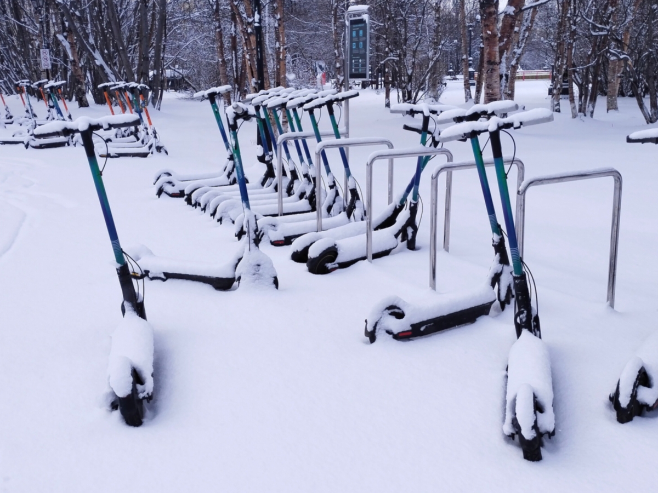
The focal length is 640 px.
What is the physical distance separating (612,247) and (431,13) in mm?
26667

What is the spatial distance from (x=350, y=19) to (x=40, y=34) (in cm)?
1286

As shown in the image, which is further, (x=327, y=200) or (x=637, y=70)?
(x=637, y=70)

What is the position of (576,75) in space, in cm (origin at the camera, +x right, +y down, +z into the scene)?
(614, -426, 1589)

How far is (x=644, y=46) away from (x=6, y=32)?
74.4 feet

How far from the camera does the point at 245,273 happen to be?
3598 mm

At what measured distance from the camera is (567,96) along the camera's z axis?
77.9 feet

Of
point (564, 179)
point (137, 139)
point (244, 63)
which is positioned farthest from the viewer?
point (244, 63)

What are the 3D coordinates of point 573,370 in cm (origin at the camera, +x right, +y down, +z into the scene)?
(101, 51, 264)

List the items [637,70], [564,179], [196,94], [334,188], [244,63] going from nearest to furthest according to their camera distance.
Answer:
[564,179] < [334,188] < [196,94] < [637,70] < [244,63]

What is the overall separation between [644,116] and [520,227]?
11.4 m

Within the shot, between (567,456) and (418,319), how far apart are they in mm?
947

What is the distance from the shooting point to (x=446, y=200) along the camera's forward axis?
3.83 meters

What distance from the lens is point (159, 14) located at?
49.8 feet

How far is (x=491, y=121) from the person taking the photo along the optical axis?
2462 millimetres

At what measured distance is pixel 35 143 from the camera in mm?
11118

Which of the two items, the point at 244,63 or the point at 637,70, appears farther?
the point at 244,63

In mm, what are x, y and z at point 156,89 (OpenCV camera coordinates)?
(-4836, -4405, 17945)

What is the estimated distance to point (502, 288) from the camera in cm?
318

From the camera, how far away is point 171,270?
12.4 feet

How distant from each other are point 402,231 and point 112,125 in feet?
7.13

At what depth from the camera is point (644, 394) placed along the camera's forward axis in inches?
90.7

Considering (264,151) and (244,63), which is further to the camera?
(244,63)
